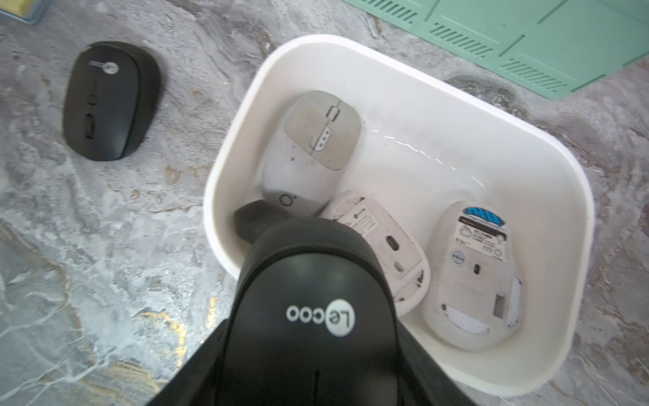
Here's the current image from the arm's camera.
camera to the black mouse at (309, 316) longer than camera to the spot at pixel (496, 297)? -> No.
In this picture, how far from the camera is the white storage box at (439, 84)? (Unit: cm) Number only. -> 17.0
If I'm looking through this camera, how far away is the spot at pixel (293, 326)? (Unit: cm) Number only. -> 6.7
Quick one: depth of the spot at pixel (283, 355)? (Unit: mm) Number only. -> 66
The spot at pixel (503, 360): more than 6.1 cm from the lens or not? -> Yes.
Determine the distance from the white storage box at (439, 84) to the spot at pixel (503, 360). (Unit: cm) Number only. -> 18.4
